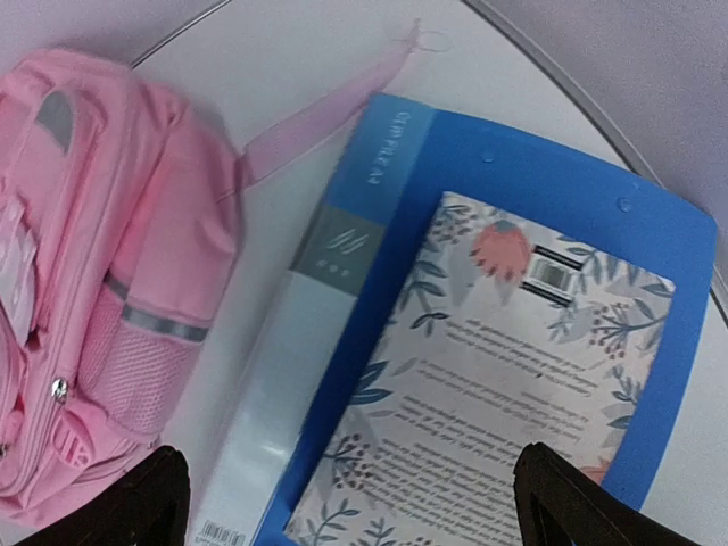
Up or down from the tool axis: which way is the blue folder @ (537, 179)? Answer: up
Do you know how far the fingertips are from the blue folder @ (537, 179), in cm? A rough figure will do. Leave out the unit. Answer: 17
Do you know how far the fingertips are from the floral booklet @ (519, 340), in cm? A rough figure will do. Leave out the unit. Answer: 10
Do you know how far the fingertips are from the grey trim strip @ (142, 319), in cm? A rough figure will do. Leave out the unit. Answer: 18
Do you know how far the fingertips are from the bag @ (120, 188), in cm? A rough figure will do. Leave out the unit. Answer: 21
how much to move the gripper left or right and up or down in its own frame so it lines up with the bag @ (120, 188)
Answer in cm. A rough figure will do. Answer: left by 15; up by 4
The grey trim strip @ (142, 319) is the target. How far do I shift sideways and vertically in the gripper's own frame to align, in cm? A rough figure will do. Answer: left by 13; down by 3
